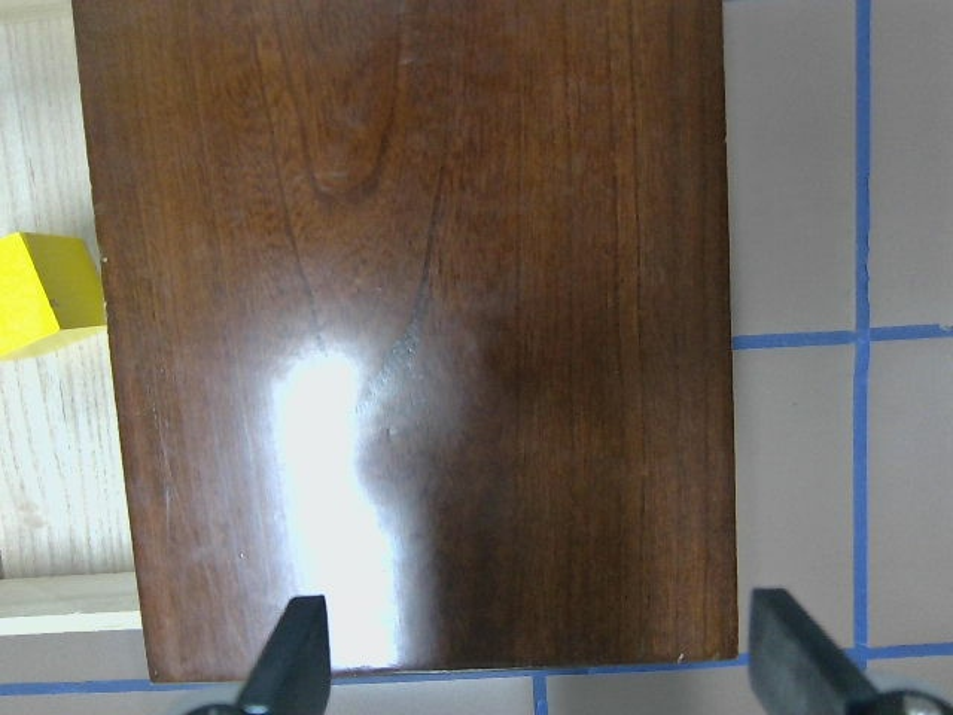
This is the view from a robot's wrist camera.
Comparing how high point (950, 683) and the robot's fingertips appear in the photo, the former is lower.
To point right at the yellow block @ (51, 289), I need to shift 8.7 inches to the left and 2.8 inches up.
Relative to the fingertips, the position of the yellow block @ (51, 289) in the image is higher.
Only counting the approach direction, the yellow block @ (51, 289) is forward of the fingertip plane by 7.0 inches.
